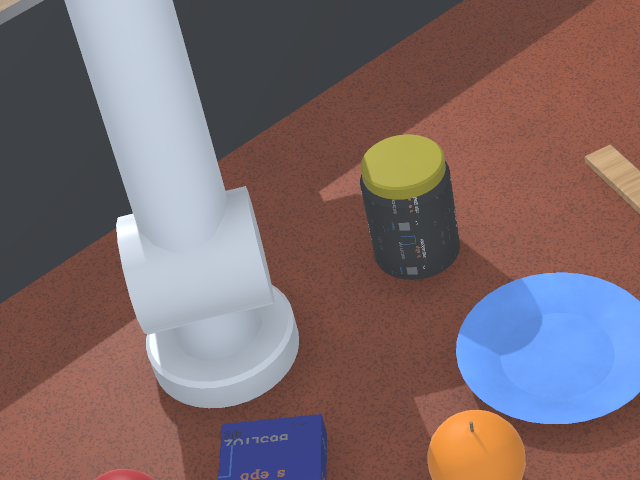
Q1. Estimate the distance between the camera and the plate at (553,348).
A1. The plate at (553,348) sits about 113.9 cm away.

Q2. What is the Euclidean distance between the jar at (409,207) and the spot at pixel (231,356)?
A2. ~20.1 cm

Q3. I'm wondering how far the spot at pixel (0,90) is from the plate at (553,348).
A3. About 56.3 cm, straight-line.

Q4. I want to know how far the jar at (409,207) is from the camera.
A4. Its depth is about 116.2 cm.

